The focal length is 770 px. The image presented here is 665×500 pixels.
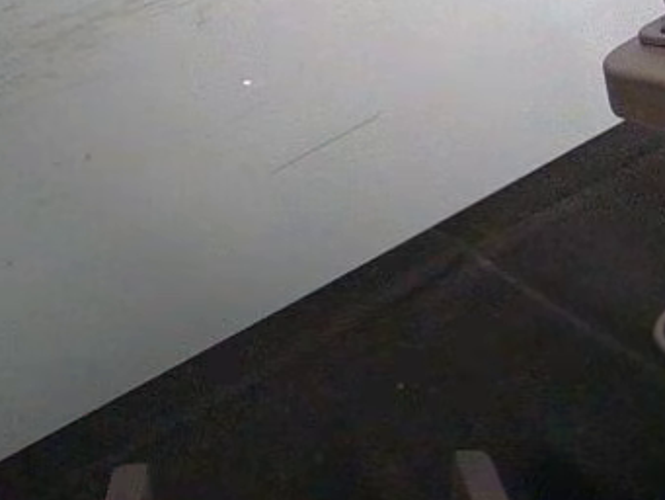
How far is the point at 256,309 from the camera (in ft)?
2.55

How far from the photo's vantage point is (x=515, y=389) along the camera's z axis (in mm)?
412

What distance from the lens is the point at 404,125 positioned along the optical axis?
77.5 centimetres

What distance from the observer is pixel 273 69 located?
698mm

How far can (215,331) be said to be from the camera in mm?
766

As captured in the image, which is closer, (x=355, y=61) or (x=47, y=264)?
(x=47, y=264)

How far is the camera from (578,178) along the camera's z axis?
0.54 metres

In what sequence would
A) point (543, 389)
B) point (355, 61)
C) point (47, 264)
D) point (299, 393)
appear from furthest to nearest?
point (355, 61) → point (47, 264) → point (299, 393) → point (543, 389)

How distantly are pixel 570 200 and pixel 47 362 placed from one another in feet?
1.57

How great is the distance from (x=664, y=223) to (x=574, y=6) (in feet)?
1.34

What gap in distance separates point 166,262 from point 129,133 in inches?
5.10

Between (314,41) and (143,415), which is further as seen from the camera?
(314,41)

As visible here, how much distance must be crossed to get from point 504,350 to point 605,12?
0.54 metres

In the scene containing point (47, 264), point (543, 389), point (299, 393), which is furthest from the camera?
point (47, 264)

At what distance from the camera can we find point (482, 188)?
83.7 centimetres

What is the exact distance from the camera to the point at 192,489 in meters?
0.41

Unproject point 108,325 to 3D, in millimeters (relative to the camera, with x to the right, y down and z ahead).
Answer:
(-211, 70, 718)

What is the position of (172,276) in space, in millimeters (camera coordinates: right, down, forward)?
(-153, 25, 727)

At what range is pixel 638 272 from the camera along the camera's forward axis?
0.46m

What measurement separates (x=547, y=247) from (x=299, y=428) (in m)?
0.19

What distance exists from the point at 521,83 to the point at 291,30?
0.27 m

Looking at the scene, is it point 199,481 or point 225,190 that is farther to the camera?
point 225,190

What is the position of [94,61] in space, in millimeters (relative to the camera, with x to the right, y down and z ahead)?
(-203, -160, 630)
